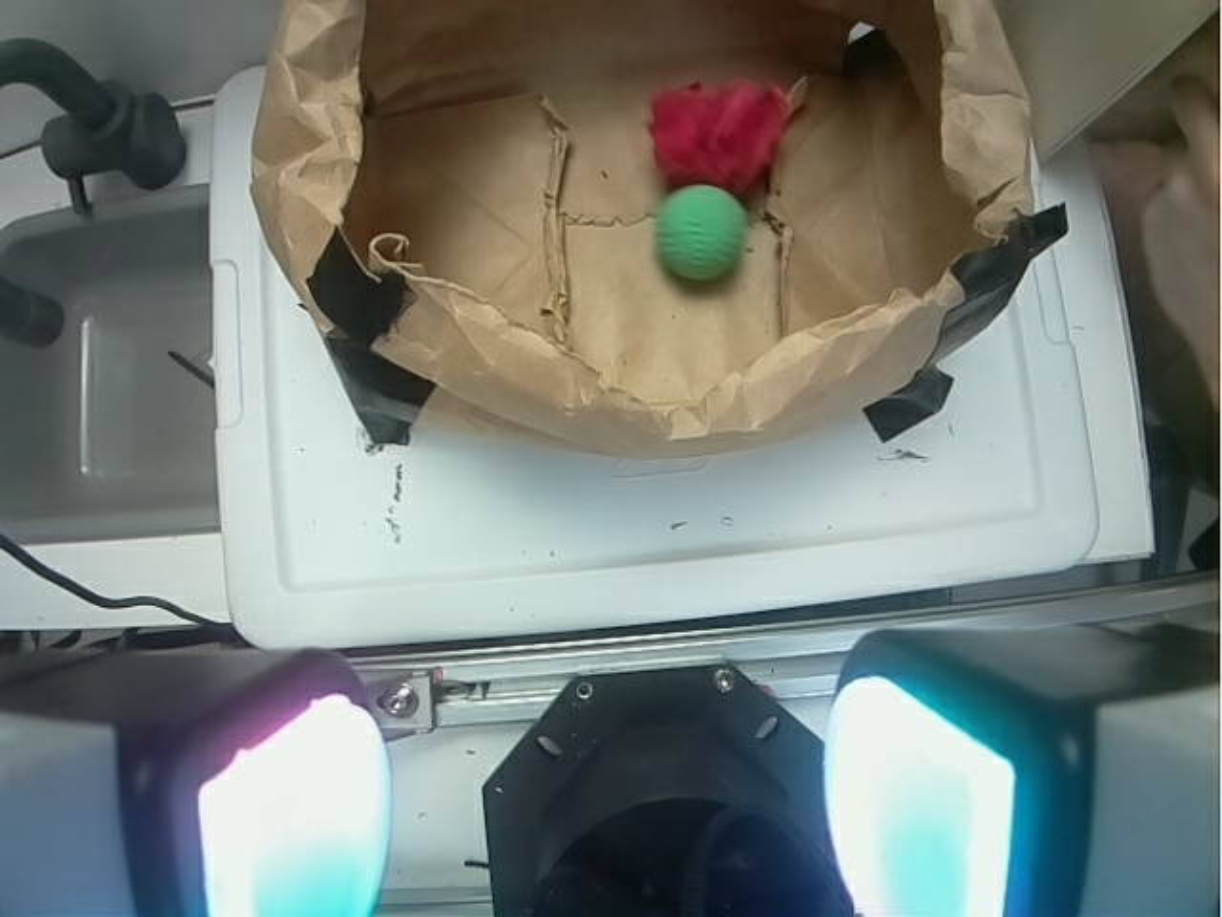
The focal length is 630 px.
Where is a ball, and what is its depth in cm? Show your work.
Position in the image: (699, 234)
Endpoints: (701, 186), (701, 281)
Size in the image = 281 − 186 = 95 px
Real size ≈ 4.0 cm
Distance = focal length × real size / size in the image = 630 × 4.0 / 95 = 26.5 cm
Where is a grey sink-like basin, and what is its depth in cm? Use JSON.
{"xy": [96, 383], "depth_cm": 31.3}
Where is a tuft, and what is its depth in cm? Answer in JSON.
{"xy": [718, 132], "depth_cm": 26.1}
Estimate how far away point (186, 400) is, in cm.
30.8
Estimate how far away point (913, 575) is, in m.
0.28
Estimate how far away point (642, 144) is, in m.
0.30
